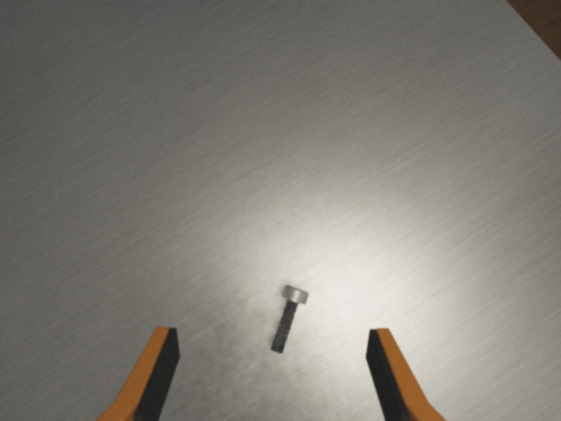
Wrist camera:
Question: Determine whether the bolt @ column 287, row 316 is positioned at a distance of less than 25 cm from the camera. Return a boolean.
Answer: true

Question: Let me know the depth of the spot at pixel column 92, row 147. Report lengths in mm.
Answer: around 226 mm

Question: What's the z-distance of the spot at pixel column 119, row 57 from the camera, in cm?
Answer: around 23.8 cm

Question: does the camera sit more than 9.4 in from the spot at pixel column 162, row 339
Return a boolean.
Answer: false

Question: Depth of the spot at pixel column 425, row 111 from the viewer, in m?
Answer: around 0.223 m

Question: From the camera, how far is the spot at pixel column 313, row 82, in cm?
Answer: around 22.9 cm

